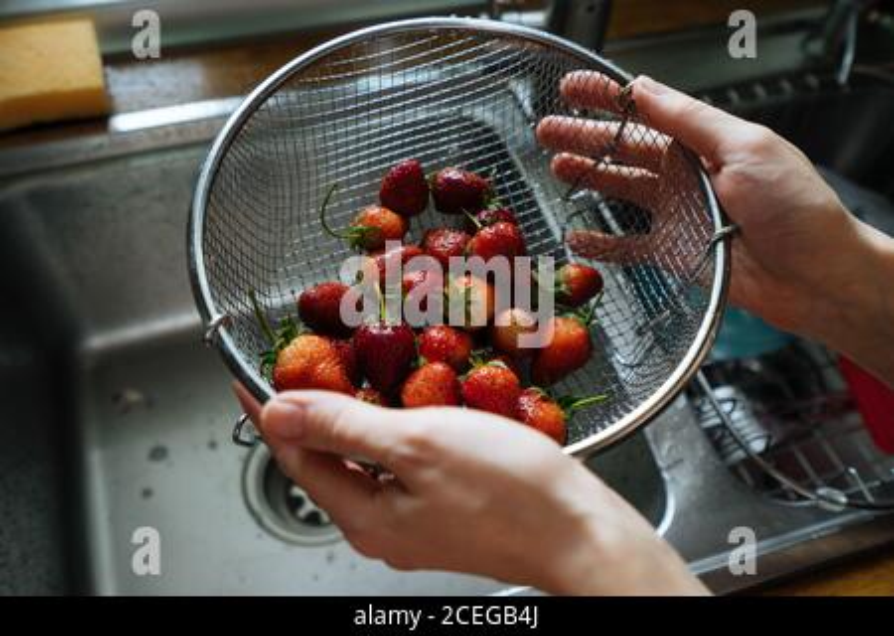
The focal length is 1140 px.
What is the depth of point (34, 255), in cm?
61.8
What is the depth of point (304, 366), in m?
0.48
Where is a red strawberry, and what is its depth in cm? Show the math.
Location: (370, 227)
Edge pixels: (324, 229), (408, 225)
Span in pixels = sqrt((408 - 324)^2 + (229 - 225)^2) = 84 px
Actual span ≈ 4.0 cm
Depth = focal length * actual span / span in pixels = 1140 * 4.0 / 84 = 54.3 cm
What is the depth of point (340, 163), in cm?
57.5
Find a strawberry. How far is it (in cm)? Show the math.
Location: (551, 412)
Edge pixels: (517, 410), (602, 400)
Span in pixels = sqrt((602 - 517)^2 + (410 - 400)^2) = 86 px
Actual span ≈ 3.6 cm
Depth = focal length * actual span / span in pixels = 1140 * 3.6 / 86 = 47.7 cm
